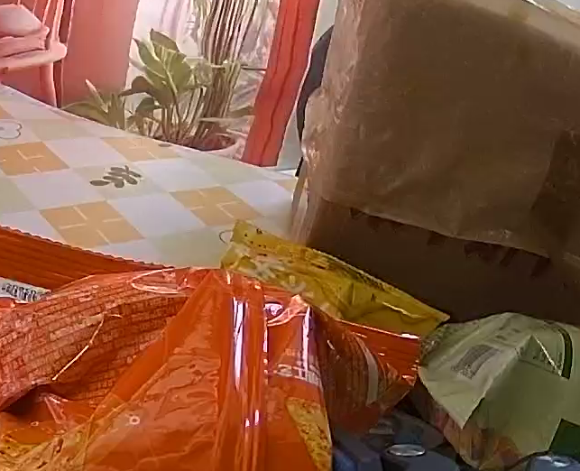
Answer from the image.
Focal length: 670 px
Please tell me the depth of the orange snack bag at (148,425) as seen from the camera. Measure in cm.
about 11.0 cm
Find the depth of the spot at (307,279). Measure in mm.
about 297 mm
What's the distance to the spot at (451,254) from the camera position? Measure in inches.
about 14.2 in
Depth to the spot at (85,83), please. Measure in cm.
about 98.2 cm
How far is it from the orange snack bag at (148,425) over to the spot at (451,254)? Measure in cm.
about 27.5 cm
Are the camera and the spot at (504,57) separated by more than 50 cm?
nope
